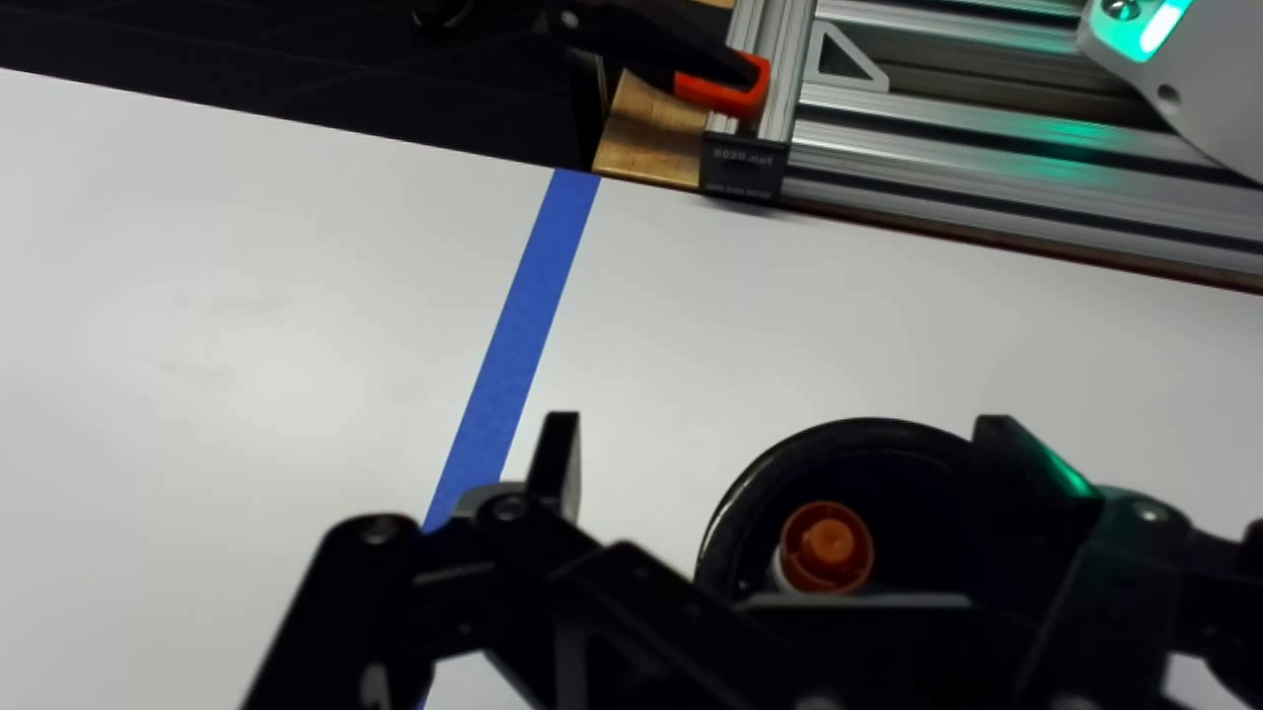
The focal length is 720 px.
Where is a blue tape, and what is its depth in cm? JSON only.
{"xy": [510, 361], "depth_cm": 31.3}
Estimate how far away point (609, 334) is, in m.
0.317
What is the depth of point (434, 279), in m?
0.332
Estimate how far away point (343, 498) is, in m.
0.291
